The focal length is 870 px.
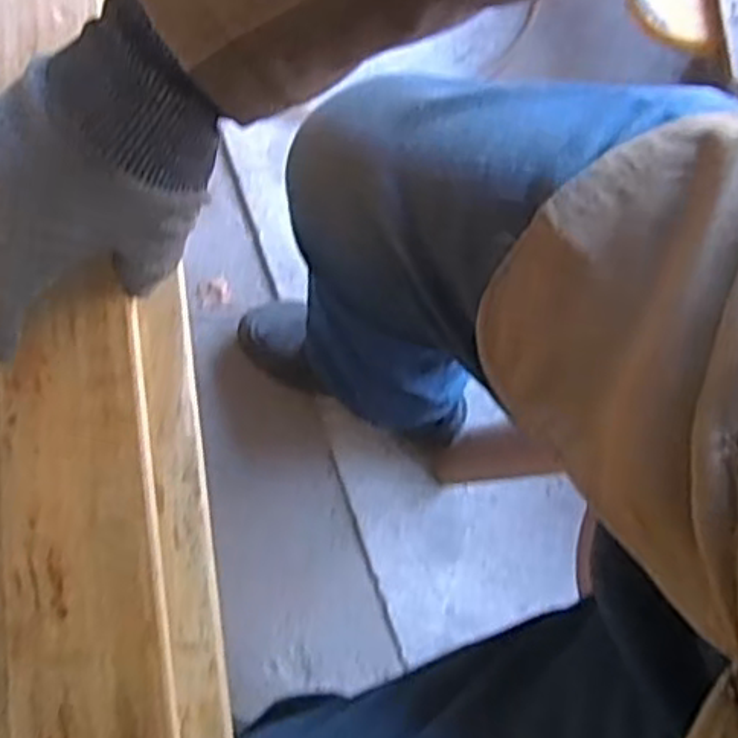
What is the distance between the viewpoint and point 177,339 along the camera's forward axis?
41.9cm

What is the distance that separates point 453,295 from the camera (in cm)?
56.6

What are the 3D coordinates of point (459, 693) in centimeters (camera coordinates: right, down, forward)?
(4.3, 16.5, 49.1)

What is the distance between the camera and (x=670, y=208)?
48.6 cm

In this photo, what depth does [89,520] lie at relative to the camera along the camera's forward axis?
0.363 metres

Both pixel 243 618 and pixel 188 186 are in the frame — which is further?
pixel 243 618

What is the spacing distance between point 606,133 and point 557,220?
0.068 metres

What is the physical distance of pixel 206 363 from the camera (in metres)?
1.028

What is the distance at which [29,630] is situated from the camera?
0.355m

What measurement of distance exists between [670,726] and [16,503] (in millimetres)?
302

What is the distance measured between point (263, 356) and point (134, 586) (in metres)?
0.695

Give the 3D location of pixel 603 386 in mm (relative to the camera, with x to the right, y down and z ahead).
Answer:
(117, 6, 471)

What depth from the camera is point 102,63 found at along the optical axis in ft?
1.010

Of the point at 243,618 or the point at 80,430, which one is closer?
the point at 80,430

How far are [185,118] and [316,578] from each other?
2.509 feet

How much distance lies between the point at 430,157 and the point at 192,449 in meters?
0.242

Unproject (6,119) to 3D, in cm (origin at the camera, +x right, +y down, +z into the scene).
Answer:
(-14.3, -9.8, 32.0)

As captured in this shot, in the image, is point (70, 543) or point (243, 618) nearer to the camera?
point (70, 543)

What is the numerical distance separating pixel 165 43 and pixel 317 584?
0.793m

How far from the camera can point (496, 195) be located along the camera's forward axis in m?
0.526

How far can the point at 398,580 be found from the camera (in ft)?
3.372
